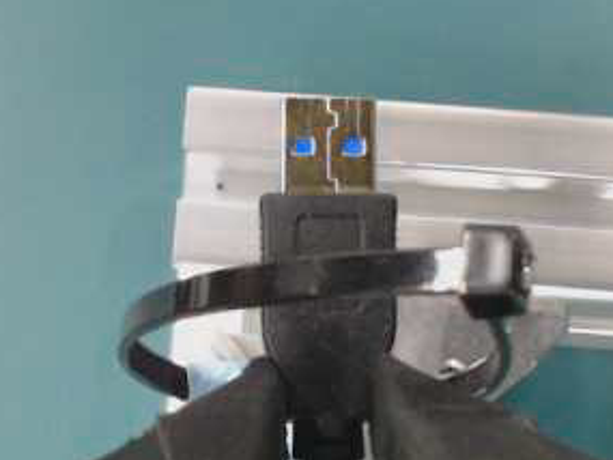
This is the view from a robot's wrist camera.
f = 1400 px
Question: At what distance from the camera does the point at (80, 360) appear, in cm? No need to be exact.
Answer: 22

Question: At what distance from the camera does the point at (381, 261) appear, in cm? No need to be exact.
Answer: 15

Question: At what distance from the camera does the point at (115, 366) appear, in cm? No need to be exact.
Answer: 22

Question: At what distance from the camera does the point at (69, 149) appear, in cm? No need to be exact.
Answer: 23

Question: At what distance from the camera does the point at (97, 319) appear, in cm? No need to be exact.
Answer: 22

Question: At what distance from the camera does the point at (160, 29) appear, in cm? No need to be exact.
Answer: 24

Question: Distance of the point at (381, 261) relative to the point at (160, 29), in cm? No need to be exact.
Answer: 10

